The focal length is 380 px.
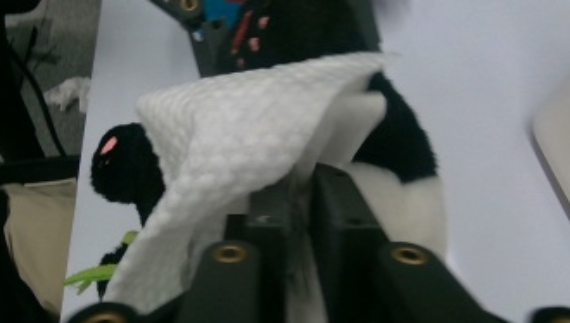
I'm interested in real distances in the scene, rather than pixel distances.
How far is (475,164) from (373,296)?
0.24 m

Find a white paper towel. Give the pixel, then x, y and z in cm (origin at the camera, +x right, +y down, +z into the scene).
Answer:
(239, 147), at (-1.1, -0.3, 8.9)

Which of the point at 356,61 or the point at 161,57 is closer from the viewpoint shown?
the point at 356,61

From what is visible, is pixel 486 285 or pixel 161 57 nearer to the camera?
pixel 486 285

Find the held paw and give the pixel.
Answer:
(282, 11)

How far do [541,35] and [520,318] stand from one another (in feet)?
0.86

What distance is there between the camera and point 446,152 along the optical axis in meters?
0.28

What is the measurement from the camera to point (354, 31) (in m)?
0.14

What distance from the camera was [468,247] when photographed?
0.24 meters

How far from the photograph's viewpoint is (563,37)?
0.36 m

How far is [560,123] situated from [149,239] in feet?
0.92

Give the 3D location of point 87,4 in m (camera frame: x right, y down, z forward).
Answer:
(-0.740, -0.588, 1.352)

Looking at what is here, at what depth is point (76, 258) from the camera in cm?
22.2

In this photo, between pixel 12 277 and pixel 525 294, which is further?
pixel 12 277

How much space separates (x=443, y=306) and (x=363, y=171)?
0.07 meters

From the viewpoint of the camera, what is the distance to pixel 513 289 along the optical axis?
0.765 feet

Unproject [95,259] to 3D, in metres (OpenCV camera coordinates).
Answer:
(-0.117, 0.061, 0.222)

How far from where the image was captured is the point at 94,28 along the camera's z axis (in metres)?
1.29

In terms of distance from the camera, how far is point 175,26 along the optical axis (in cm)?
33.4
